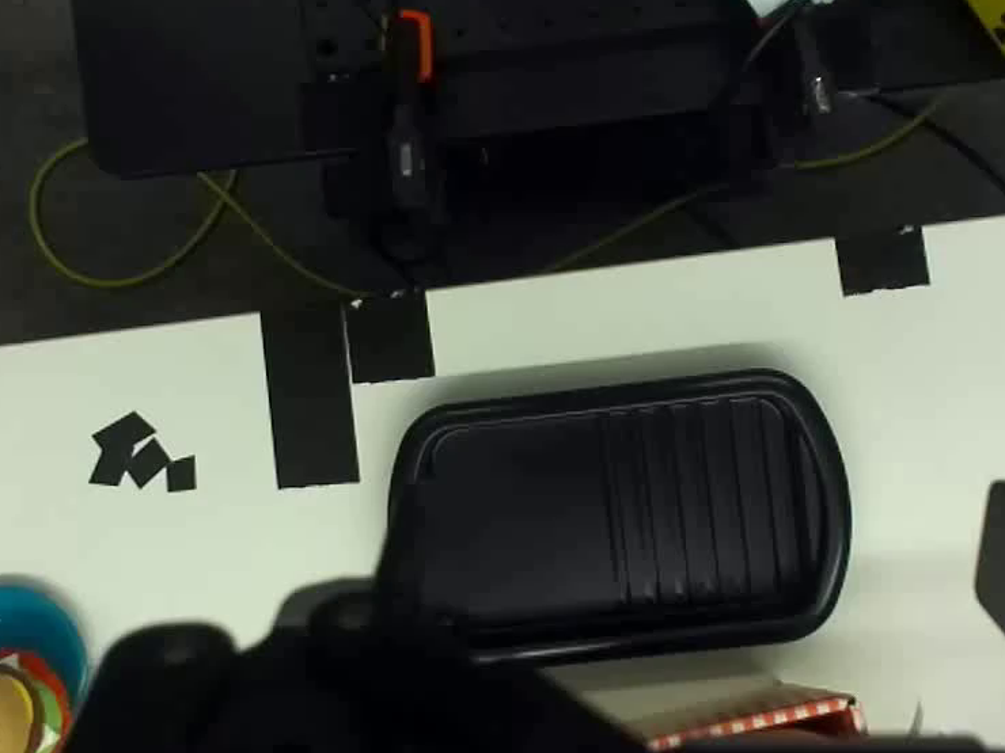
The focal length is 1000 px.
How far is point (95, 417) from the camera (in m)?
0.605
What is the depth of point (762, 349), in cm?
58.0
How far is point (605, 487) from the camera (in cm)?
58.4
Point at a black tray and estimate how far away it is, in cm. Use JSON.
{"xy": [629, 531], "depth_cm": 58.4}
